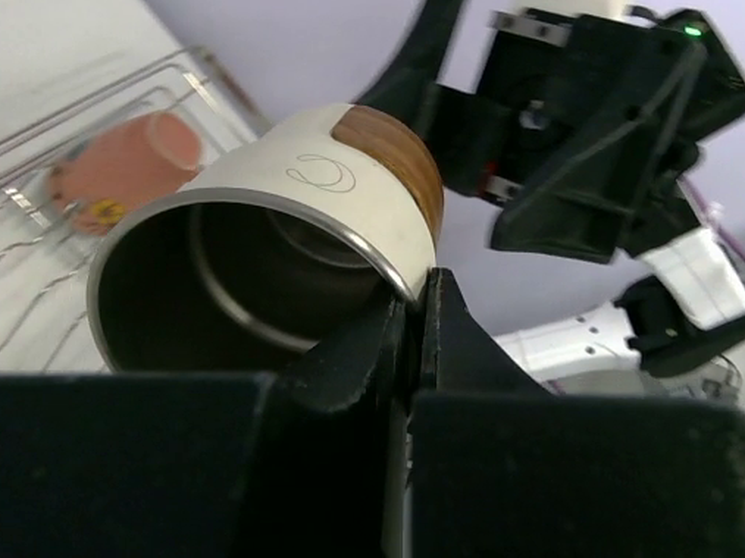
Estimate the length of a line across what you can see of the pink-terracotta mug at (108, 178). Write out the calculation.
True size ≈ 11.5 cm
Endpoints: (59, 208), (192, 128)
Size in the image = sqrt((192 - 59)^2 + (208 - 128)^2) = 155 px
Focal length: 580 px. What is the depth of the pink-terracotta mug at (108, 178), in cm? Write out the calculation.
Distance = focal length * true size / size in the image = 580 * 11.5 / 155 = 43.0 cm
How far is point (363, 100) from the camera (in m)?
0.254
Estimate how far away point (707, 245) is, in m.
0.446
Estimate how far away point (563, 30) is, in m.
0.278
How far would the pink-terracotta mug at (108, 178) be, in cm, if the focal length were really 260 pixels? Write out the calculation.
Distance = focal length * true size / size in the image = 260 * 11.5 / 155 = 19.3 cm
